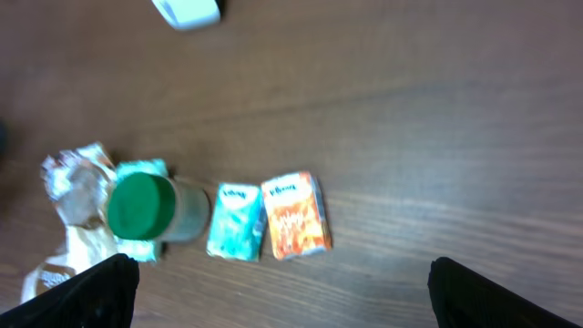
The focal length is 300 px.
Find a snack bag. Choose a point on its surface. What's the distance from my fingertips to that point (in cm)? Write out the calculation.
Where the fingertips would meet: pixel (288, 271), depth ≈ 9.5 cm
Snack bag: pixel (292, 196), depth ≈ 28.4 cm
Forward = object depth - fingertip depth = 28.4 - 9.5 = 18.9 cm
Right of the fingertips ≈ 0.4 cm
Down from the fingertips ≈ -0.3 cm
Straight-line distance = √(forward² + right² + down²) = √(18.9² + 0.4² + (-0.3)²) = 18.9 cm
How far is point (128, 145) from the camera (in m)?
0.422
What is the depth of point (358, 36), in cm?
33.4
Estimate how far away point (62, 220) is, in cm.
43.4
